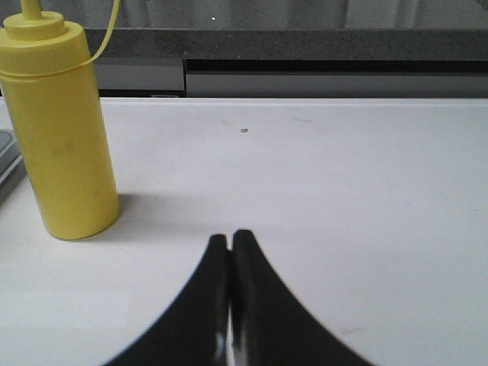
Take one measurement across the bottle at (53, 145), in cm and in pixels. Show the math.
Physical size ≈ 17.3 cm
Edge pixels: (52, 234), (55, 12)
Apparent size = √((55 - 52)² + (234 - 12)²) = 222 px
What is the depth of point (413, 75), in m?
0.569
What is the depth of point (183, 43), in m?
0.538
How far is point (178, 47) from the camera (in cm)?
54.0
